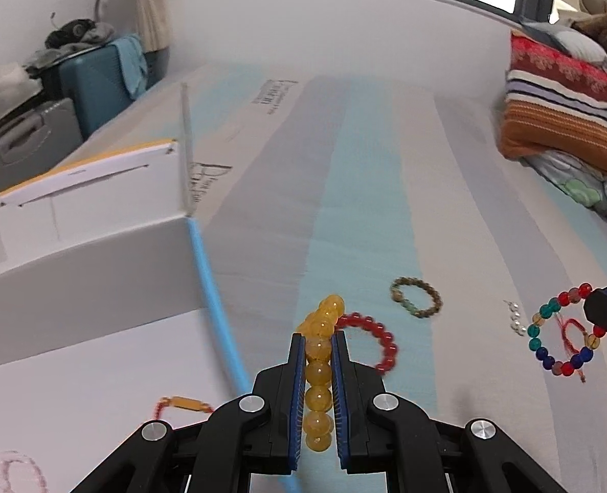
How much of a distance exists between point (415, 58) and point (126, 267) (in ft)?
3.830

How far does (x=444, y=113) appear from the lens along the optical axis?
0.896 meters

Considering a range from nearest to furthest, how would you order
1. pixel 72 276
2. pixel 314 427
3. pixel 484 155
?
pixel 314 427 → pixel 72 276 → pixel 484 155

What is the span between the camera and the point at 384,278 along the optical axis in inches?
14.61

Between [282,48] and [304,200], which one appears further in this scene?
[282,48]

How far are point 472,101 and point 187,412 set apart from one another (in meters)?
1.304

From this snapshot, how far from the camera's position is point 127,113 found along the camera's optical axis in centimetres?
78.8

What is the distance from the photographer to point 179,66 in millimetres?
1099

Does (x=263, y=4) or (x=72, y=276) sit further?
(x=263, y=4)

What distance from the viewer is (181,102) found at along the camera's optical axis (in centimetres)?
82.8

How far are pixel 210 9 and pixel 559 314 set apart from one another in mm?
1391

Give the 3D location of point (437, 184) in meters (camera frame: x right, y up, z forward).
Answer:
(0.264, 0.126, 0.578)

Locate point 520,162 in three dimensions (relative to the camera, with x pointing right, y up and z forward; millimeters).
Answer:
(640, 265, 752)

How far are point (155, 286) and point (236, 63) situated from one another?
1.119 metres

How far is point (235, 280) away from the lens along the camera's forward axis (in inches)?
14.01

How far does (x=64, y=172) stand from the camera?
37.3 cm

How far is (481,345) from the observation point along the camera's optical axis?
0.983ft
